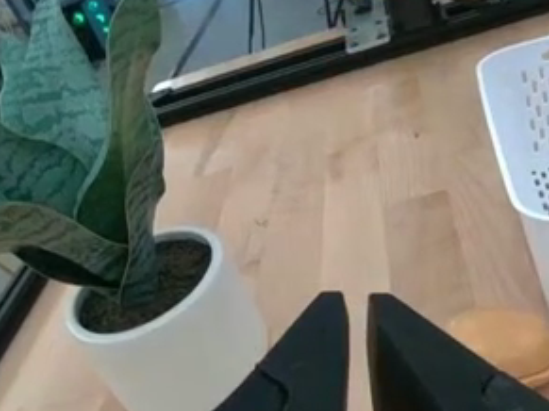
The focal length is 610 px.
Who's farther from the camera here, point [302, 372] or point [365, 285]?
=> Point [365, 285]
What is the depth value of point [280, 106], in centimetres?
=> 67.9 centimeters
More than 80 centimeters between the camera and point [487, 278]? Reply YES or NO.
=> NO
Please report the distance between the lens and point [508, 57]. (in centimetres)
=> 38.7 centimeters
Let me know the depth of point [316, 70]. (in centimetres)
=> 68.8 centimeters
